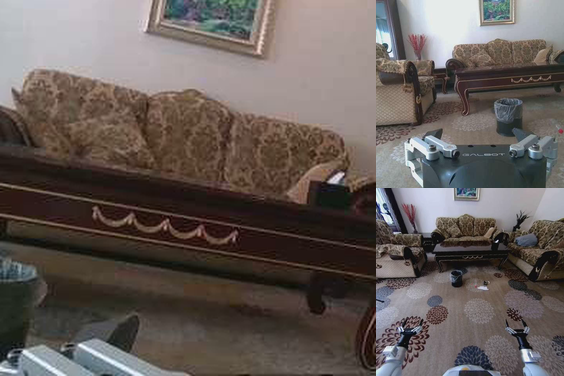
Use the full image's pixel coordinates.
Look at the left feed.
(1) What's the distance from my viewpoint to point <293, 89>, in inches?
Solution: About 151.4 inches.
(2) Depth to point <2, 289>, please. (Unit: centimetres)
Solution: It's roughly 119.7 centimetres from the lens.
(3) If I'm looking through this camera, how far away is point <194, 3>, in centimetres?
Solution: It's about 378.0 centimetres away.
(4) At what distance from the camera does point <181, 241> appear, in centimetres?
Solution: Close to 177.5 centimetres.
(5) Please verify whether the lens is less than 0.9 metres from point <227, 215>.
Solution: no
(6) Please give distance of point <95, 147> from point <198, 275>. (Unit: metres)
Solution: It's about 0.927 metres.
